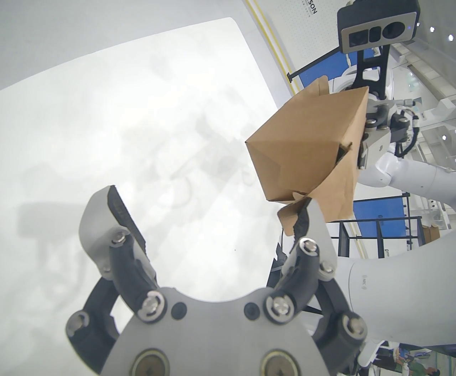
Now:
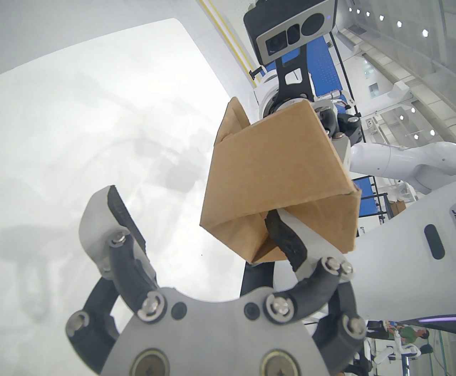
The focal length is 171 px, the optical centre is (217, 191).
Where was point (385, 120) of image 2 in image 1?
[426, 139]
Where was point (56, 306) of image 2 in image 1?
hidden
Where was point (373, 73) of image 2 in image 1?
[418, 87]
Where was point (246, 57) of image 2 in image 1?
[286, 59]
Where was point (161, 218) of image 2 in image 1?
[204, 207]
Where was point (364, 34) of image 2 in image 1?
[412, 44]
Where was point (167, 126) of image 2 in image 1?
[216, 119]
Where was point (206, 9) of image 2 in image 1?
[250, 8]
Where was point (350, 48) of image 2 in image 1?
[395, 58]
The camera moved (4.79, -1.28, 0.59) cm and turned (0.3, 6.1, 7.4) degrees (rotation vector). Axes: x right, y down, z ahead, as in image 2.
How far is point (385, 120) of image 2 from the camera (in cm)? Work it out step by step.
Match in image 1: (426, 139)
Lens distortion: too large to triangulate
Estimated depth ≈ 431.5 cm
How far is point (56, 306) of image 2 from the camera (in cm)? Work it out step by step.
Match in image 1: hidden, so can't triangulate
Estimated depth ≈ 17.5 cm
